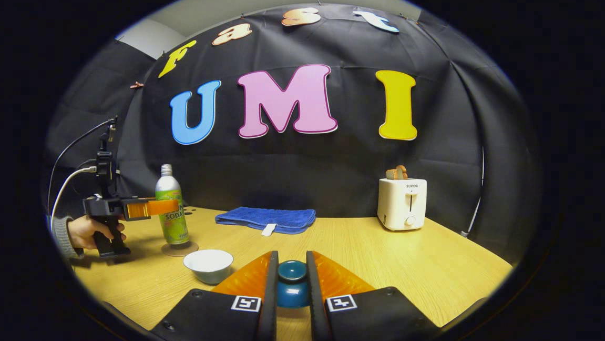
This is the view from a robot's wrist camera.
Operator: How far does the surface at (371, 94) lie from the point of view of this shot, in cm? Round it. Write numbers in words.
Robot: Fifty-one centimetres.
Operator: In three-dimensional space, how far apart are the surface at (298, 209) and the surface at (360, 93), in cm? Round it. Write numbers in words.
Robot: Fifty-five centimetres.
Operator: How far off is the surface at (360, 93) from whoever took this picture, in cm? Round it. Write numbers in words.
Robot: Fifty-two centimetres.
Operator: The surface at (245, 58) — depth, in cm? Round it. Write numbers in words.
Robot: Fifty-nine centimetres.
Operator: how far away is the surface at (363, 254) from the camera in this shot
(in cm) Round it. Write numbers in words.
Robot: Thirty centimetres.
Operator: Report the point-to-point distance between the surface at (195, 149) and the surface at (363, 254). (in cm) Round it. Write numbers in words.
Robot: Eighty-two centimetres.
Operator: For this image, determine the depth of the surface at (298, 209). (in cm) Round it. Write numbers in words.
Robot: Sixty-five centimetres.
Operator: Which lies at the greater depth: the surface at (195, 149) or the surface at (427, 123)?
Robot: The surface at (195, 149).
